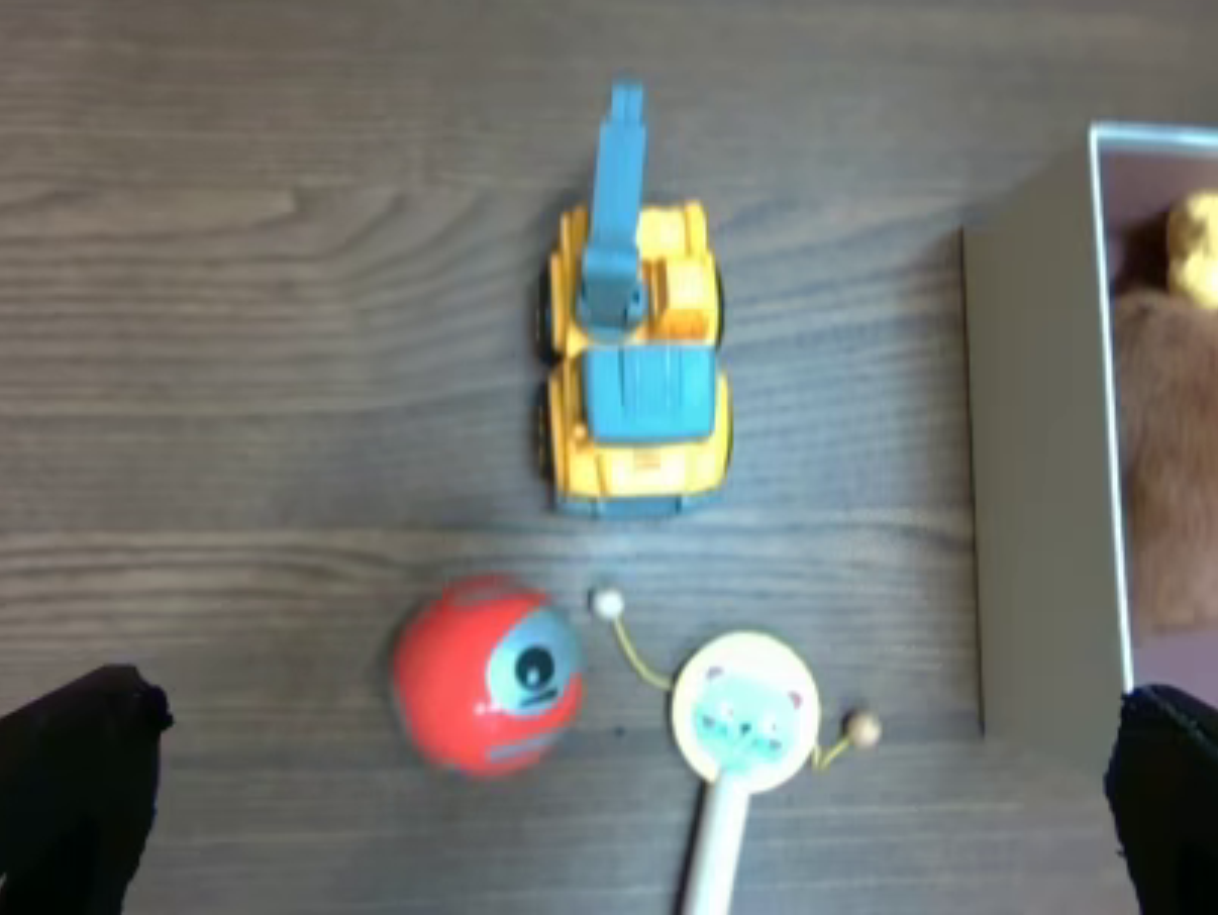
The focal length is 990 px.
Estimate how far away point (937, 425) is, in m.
0.368
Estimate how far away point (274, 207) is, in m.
0.356
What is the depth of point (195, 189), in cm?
35.5
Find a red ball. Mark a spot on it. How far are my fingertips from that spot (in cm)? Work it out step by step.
Where the fingertips would meet: at (631, 720), depth ≈ 9.5 cm
Red ball: at (486, 652), depth ≈ 28.1 cm
Forward = object depth − fingertip depth = 28.1 − 9.5 = 18.6 cm
Right of the fingertips ≈ -4.3 cm
Down from the fingertips ≈ 4.6 cm
Total distance = √(forward² + right² + down²) = √(18.6² + (-4.3)² + 4.6²) = 19.6 cm
